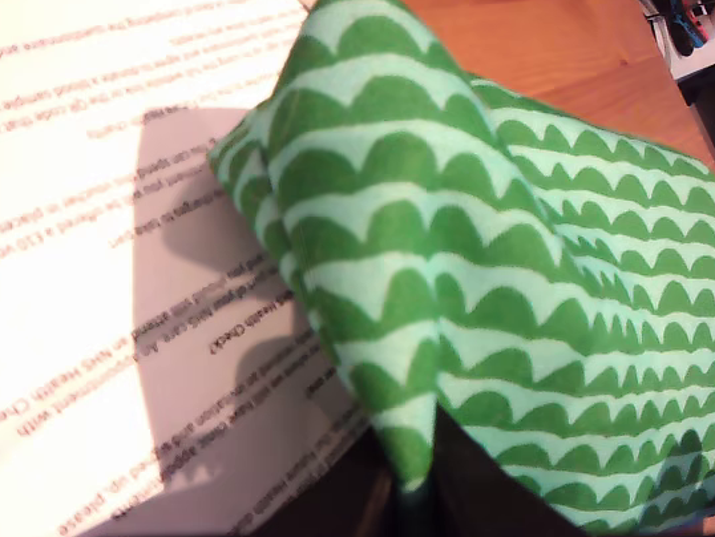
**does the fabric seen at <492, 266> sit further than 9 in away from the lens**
no

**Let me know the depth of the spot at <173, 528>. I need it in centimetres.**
13.6 cm

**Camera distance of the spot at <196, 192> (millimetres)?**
165 mm

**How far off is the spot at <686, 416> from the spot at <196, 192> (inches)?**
6.6 in

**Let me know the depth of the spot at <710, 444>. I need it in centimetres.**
20.1 cm

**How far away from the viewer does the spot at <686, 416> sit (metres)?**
0.191 m

